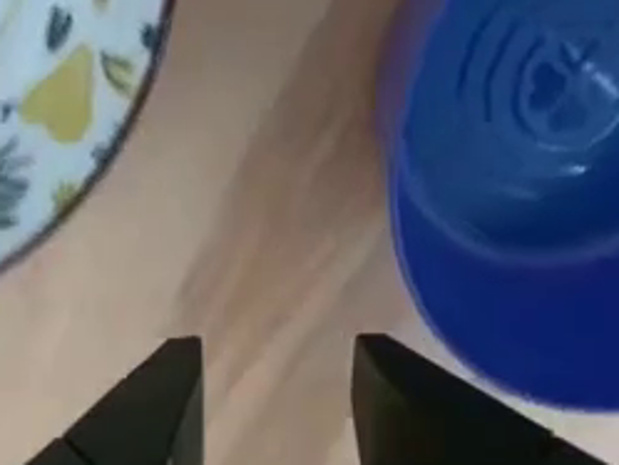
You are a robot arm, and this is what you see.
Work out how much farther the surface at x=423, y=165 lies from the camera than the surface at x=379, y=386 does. 98 mm
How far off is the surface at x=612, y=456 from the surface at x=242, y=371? 120 mm
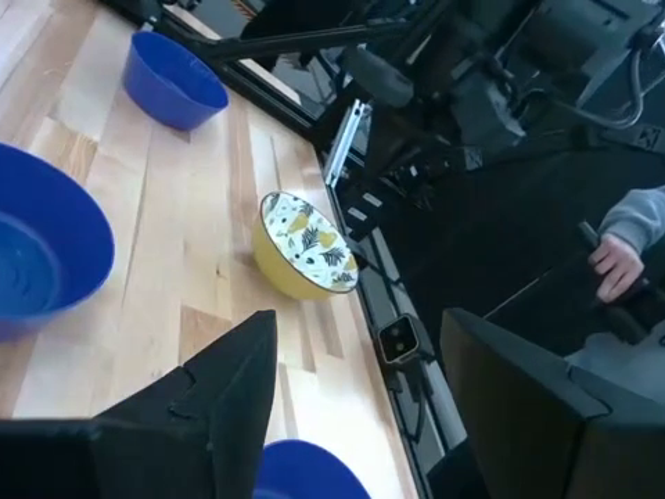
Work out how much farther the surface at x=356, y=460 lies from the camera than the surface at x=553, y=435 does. 307 mm
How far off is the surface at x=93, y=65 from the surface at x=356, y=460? 478 mm
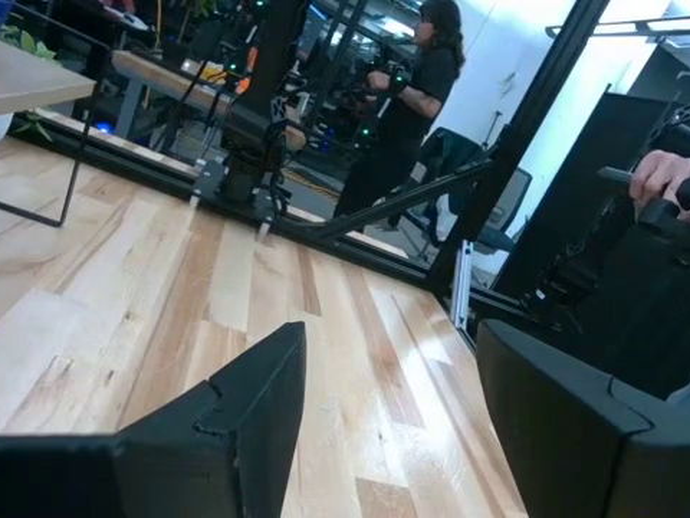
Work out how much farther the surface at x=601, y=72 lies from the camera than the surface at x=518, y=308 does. 2653 mm
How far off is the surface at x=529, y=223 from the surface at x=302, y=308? 2967 mm
